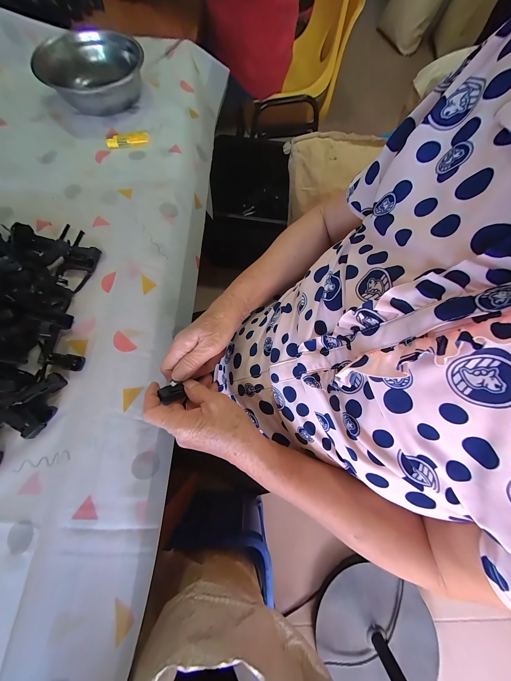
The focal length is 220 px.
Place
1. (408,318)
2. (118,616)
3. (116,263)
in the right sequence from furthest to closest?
1. (116,263)
2. (118,616)
3. (408,318)

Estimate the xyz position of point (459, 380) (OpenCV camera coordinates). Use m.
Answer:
(0.125, 0.024, 0.133)

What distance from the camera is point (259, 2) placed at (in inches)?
21.79

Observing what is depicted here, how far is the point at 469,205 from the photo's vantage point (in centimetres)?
13.8

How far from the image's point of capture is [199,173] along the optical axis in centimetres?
47.6

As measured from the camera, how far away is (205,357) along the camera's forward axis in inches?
10.23

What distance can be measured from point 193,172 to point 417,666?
4.619 feet

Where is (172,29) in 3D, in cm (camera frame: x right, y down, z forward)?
(-23.6, -89.1, 62.1)

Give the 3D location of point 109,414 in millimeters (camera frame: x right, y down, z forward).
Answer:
(-192, 97, 286)

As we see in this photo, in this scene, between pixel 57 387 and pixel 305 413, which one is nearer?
pixel 305 413

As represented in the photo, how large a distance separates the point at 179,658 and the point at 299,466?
19.8 centimetres

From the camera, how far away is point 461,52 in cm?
60.8

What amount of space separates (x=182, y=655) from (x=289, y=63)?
56.11 inches

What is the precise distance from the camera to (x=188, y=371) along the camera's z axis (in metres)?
0.259

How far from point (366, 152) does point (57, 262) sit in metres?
0.667

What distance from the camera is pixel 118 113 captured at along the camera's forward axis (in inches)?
18.22

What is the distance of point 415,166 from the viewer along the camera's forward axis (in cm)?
17.3

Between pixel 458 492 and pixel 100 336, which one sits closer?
pixel 458 492

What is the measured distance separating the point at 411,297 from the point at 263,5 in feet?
3.113

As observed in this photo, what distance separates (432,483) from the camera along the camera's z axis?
0.515ft

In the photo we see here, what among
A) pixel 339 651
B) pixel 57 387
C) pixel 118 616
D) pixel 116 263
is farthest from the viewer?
pixel 339 651

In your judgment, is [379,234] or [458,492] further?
[379,234]

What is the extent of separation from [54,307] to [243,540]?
60.9 cm
